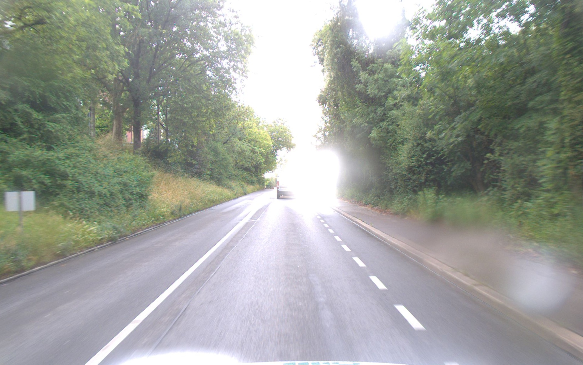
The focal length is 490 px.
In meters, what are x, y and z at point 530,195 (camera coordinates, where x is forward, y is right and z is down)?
(11.93, 5.70, 0.36)

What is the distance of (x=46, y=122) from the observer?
15283 millimetres

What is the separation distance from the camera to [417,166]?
1789cm

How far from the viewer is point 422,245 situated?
36.3 feet

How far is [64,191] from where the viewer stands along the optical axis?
1377cm

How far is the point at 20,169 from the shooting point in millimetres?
13587

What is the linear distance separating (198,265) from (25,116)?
9.86 meters

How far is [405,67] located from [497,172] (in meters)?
4.39

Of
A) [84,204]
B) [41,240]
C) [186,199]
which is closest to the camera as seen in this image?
[41,240]

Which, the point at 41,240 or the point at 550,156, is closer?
the point at 550,156

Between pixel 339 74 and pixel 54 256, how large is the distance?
18.5 metres

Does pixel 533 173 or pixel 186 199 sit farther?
pixel 186 199

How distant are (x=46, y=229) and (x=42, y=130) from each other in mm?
5389

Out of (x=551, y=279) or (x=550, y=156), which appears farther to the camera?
(x=550, y=156)

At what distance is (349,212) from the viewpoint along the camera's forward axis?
2297 centimetres

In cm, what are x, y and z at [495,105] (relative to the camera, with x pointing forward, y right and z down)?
(1343, 545, -194)

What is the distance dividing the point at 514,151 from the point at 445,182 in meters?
5.76

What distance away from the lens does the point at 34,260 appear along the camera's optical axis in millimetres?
9833

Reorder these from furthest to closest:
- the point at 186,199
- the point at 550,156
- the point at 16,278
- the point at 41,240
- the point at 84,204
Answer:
the point at 186,199, the point at 84,204, the point at 41,240, the point at 550,156, the point at 16,278

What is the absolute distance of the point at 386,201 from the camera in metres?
22.9

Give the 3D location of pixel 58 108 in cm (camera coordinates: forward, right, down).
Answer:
(1688, -820, -232)

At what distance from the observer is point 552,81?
10580 mm

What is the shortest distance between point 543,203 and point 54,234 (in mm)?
11012
